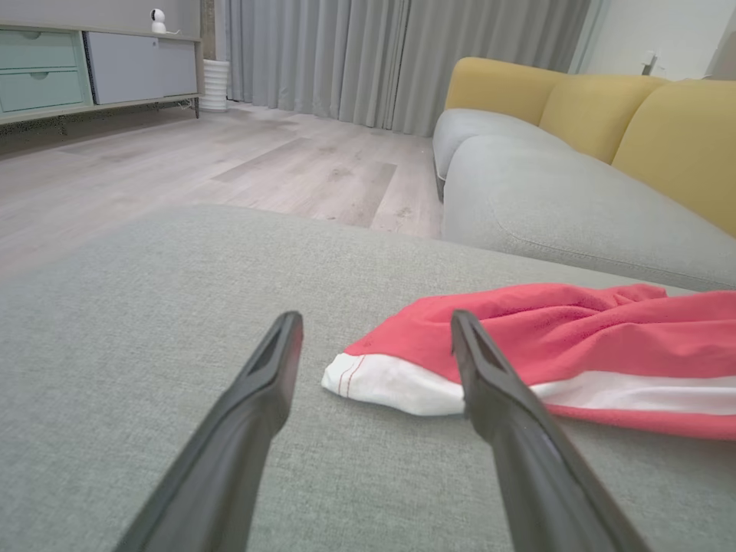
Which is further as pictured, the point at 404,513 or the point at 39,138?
the point at 39,138

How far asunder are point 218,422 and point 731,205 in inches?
46.49

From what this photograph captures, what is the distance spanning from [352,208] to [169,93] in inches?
64.98

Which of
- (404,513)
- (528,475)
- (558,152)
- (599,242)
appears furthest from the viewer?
(558,152)

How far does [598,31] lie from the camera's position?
8.677 ft

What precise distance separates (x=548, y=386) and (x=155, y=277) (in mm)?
279

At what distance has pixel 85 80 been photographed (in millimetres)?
1752

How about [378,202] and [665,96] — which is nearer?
[665,96]

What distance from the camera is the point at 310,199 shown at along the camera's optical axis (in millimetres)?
1571

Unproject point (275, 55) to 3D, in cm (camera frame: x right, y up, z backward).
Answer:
(-83.5, 200.0, -345.0)

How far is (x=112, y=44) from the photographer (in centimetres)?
184.2

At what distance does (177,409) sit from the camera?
0.182m

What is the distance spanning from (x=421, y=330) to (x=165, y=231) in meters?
0.285

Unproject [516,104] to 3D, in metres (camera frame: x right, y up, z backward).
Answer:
(1.002, 1.158, -2.535)

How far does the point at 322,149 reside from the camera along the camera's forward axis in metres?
2.405

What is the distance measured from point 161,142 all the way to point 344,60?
2.013 metres

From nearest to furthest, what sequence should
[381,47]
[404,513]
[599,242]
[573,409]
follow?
[404,513] < [573,409] < [599,242] < [381,47]

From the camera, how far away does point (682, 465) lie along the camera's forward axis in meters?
0.181

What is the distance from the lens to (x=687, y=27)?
1635mm

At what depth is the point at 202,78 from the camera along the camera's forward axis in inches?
104.69

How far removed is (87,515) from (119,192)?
1507mm

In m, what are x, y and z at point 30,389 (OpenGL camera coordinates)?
(-0.171, -0.058, -0.183)

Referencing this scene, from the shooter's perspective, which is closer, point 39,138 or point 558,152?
point 558,152
